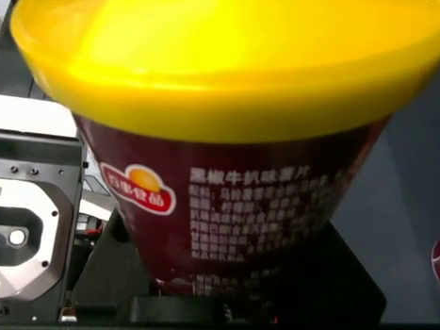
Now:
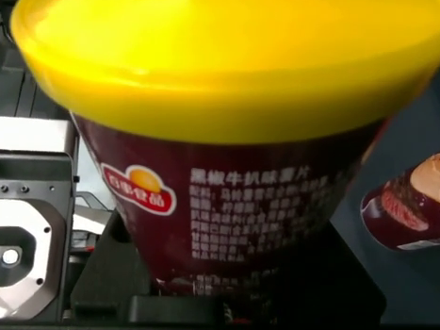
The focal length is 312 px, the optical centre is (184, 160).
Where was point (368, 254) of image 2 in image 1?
out of view
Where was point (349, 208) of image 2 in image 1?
[420, 255]
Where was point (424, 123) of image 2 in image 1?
out of view
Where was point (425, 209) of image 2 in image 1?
out of view
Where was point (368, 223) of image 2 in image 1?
out of view
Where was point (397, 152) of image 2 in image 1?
out of view
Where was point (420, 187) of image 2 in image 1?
out of view
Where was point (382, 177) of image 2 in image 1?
out of view
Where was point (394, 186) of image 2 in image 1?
out of view
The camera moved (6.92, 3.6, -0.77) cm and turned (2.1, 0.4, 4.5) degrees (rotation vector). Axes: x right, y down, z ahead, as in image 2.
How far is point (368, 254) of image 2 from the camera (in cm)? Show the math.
Match in image 1: out of view, so can't triangulate
Depth: about 28.1 cm
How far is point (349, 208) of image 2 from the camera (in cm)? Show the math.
Match in image 1: (420, 255)
Lens distortion: small
Without the rotation = (420, 255) rotated by (-2.1, -0.4, -4.5) degrees = (426, 248)
Parallax in x = 426 - 349 = 77 px
Pixels from centre = 426 - 184 = 242 px
Depth = (focal length * move right - pixels from centre * move ahead) / parallax = (312 * 6.92 - 242 * (-0.77)) / 77 = (2159.04 - (-186.34)) / 77 = 2345.38 / 77 = 30.5 cm
